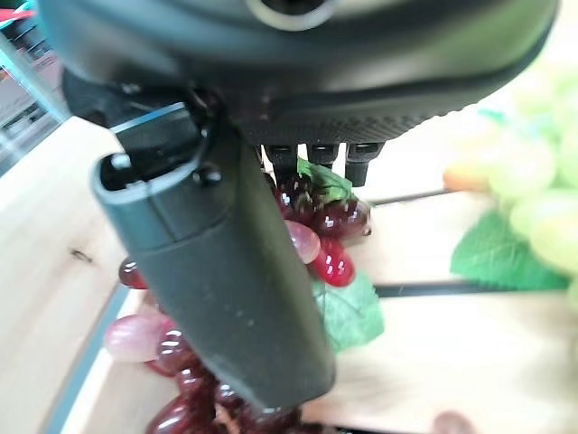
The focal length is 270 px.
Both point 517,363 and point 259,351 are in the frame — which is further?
point 517,363

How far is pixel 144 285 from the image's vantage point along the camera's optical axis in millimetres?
146

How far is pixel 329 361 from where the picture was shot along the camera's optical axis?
85 millimetres

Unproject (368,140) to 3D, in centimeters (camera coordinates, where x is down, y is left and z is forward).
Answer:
(-2.3, -2.3, 7.8)

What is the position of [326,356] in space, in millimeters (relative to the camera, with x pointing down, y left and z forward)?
(42, -12, 84)

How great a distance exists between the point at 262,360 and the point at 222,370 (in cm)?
1.1

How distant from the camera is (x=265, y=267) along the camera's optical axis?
0.063m

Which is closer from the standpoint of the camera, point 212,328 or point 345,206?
point 212,328

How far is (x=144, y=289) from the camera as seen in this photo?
0.492 ft

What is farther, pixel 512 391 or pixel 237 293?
pixel 512 391

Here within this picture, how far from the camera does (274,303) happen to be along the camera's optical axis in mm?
67

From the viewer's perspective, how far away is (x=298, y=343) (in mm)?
74

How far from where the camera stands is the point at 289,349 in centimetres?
7.4

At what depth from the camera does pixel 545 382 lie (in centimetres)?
10.6

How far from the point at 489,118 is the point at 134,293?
23.2 cm

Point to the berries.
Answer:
(316, 237)

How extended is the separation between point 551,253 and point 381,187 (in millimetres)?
103
